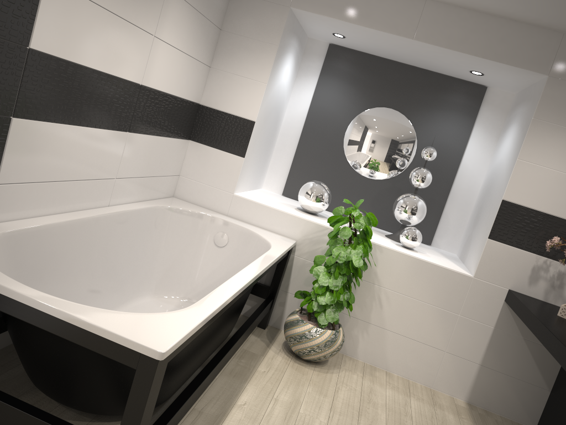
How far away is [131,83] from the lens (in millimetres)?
2687

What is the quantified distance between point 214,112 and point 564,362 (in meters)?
2.66

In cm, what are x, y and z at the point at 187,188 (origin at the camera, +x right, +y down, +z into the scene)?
(-73, -6, 372)

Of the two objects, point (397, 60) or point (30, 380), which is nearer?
point (30, 380)

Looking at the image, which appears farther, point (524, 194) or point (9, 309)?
point (524, 194)

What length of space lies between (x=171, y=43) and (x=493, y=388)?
3.10m

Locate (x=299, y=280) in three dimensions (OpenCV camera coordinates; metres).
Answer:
(0.12, 0.62, 3.58)

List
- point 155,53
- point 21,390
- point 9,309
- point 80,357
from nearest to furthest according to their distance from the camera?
point 9,309 < point 80,357 < point 21,390 < point 155,53

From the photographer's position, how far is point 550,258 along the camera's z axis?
322cm

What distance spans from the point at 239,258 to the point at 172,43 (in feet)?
4.87

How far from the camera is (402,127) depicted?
13.6 ft

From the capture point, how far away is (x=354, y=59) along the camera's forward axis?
4206 mm

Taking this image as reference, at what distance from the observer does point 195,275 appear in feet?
11.6

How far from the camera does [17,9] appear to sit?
5.90ft

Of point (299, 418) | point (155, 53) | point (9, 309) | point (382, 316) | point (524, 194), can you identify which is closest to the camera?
point (9, 309)

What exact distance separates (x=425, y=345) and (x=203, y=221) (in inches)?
70.5

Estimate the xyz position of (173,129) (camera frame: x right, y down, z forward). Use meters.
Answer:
(-0.75, -0.46, 3.36)

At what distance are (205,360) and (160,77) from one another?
167 centimetres

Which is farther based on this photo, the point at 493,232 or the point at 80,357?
the point at 493,232

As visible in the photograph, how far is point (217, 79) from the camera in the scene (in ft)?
11.9

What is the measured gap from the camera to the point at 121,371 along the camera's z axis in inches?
71.3

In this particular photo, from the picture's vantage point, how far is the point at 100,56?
235 centimetres

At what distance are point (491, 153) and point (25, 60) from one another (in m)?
3.47
